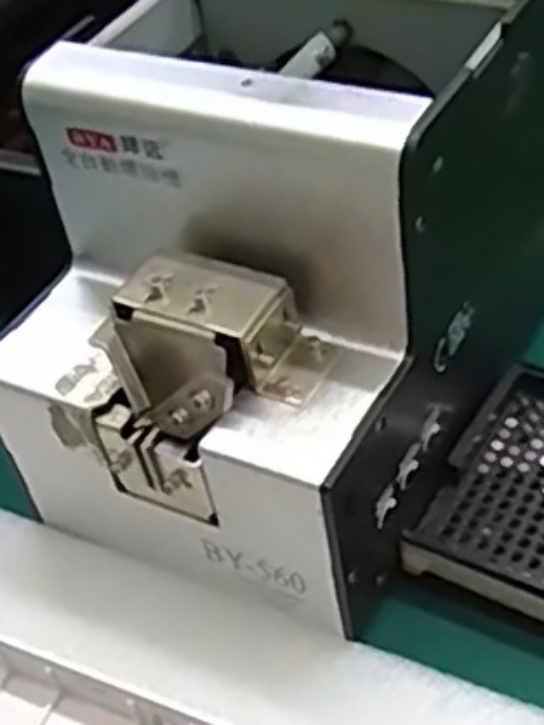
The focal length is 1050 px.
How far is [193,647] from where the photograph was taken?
1.068 feet

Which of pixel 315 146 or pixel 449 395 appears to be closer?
pixel 315 146

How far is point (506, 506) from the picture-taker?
338 millimetres

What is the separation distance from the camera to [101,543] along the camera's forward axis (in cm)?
35.8

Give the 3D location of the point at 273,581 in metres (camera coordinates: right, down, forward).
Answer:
(0.001, 0.066, 0.311)

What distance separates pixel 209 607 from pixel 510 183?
16.7cm

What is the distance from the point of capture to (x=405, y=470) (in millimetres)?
315

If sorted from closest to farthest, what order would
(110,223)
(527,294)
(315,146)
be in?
(315,146) < (110,223) < (527,294)

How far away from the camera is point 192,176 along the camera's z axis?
30.4 centimetres

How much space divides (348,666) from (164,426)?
91 mm

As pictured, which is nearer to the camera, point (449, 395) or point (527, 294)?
point (449, 395)

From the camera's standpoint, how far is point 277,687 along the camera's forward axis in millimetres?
309

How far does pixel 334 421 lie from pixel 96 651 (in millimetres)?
114

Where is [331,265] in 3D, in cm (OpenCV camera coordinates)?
(1.7, -2.7, 29.7)

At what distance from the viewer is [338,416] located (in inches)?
11.18

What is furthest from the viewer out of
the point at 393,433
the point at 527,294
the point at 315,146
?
the point at 527,294

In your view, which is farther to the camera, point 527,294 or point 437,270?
point 527,294

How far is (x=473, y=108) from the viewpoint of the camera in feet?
0.941

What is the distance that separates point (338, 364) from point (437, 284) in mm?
36

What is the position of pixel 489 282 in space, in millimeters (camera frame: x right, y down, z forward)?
(74, -27, 360)

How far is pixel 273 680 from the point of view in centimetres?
31.1

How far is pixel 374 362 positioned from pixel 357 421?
0.070 feet

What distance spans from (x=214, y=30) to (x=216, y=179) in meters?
0.097
